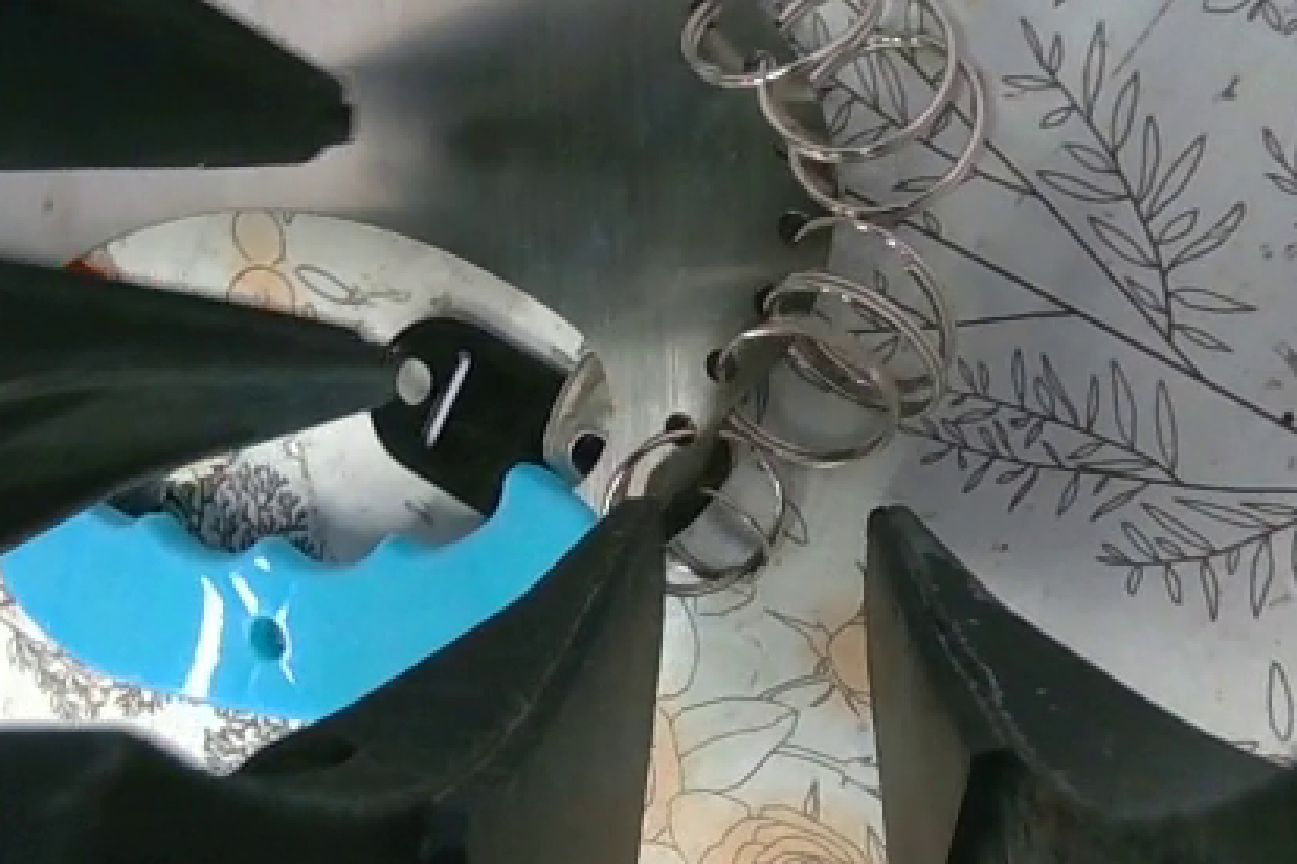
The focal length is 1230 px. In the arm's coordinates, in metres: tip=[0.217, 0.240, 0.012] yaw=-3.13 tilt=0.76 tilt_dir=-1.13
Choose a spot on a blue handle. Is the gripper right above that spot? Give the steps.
Blue handle: at (271, 633)
Where the gripper would land: (786, 516)
Gap right in the image ≈ -0.076 m
Gap up in the image ≈ -0.023 m
Image right, in the arm's axes = (cos(yaw), sin(yaw)) = (cos(-3.13), sin(-3.13)) = (-1.000, -0.012)
Image up, in the arm's axes = (-sin(yaw), cos(yaw)) = (0.012, -1.000)
Move = gap right × image right + gap up × image up = -0.076 × (-1.000, -0.012) + (-0.023) × (0.012, -1.000) = (0.076, 0.024) m
Goal = tip + move = (0.217, 0.240) + (0.076, 0.024) = (0.293, 0.264) m
Distance to move = √(0.076² + 0.024²) = 0.080 m
Lined up (within 0.02 m)? 0.080 ≥ 0.02, so no
